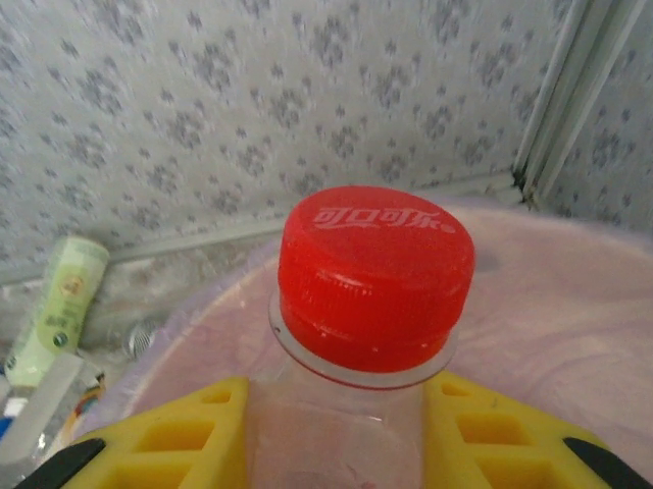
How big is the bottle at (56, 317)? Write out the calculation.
Real size ≈ 18.5 cm
Opposite edges: (27, 387), (90, 240)
Apparent size = √((90 - 27)² + (387 - 240)²) = 160 px
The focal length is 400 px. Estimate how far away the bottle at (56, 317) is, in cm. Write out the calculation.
Depth = focal length × real size / apparent size = 400 × 18.5 / 160 = 46.2 cm
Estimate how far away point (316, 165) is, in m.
0.514
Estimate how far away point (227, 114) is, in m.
0.433
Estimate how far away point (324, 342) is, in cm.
6.3
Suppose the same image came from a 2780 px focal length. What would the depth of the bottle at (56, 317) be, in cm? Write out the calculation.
Depth = focal length × real size / apparent size = 2780 × 18.5 / 160 = 321.4 cm
